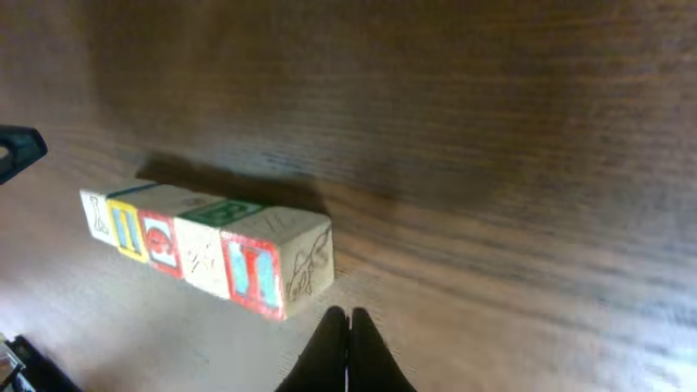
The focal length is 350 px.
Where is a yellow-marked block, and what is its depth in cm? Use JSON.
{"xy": [126, 230], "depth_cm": 16.9}
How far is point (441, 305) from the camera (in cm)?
12.0
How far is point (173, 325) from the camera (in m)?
0.243
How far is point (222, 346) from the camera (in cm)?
21.2
